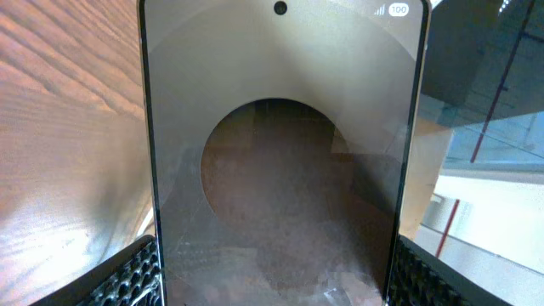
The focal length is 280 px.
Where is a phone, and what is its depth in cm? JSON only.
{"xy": [282, 77], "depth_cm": 7.8}
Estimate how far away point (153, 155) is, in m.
0.083
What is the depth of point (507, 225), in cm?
178.3
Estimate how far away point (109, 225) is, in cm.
46.1
